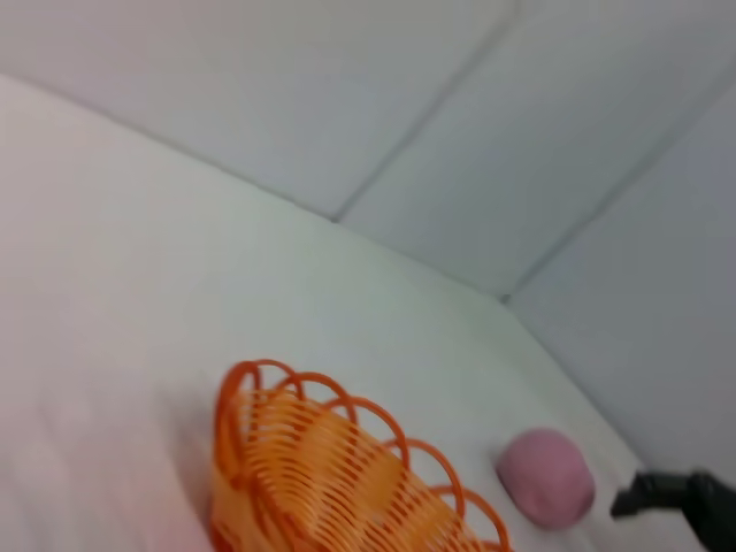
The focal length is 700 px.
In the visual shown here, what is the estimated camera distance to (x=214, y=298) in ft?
1.29

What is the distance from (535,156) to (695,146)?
0.835 feet

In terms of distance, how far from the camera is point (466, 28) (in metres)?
0.58

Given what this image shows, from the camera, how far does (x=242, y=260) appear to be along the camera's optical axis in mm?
455

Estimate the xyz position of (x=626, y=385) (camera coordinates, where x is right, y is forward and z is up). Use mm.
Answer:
(337, 895, -135)

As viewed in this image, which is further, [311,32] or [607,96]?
[607,96]

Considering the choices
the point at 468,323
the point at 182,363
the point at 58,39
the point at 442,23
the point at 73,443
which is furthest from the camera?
the point at 468,323

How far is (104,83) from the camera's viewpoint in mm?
451

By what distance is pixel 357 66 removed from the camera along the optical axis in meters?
0.54

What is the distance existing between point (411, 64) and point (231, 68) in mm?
160

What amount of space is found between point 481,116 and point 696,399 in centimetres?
45.3

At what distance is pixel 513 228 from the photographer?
0.86 metres

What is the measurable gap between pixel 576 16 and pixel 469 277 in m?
0.34

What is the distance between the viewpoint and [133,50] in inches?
17.44

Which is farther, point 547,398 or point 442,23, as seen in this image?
point 547,398

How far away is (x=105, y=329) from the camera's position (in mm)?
313

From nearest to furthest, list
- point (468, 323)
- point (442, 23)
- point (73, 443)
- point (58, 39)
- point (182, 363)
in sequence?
point (73, 443) < point (182, 363) < point (58, 39) < point (442, 23) < point (468, 323)

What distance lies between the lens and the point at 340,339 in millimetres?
471

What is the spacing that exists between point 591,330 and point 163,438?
74.6 cm

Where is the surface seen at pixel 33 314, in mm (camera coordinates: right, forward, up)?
(-136, 295, -15)

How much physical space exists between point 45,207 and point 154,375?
11.7cm

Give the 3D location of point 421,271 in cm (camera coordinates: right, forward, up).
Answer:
(6.9, 78.5, 0.8)

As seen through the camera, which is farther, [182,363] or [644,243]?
[644,243]
